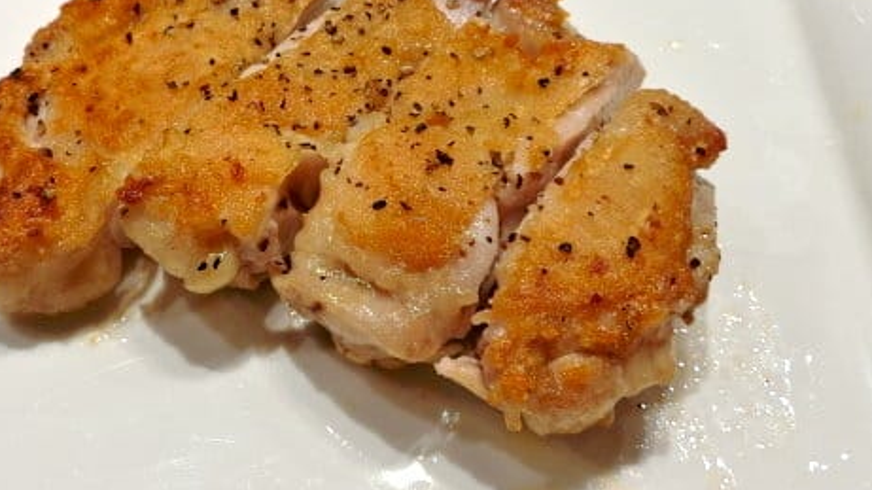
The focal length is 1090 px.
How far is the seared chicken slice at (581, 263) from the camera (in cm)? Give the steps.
Endpoints: (697, 108), (516, 429)
Real size ≈ 7.6 cm
Size in the image = √((697 - 516)² + (429 - 108)²) = 369 px
Depth = focal length × real size / size in the image = 1090 × 7.6 / 369 = 22.4 cm
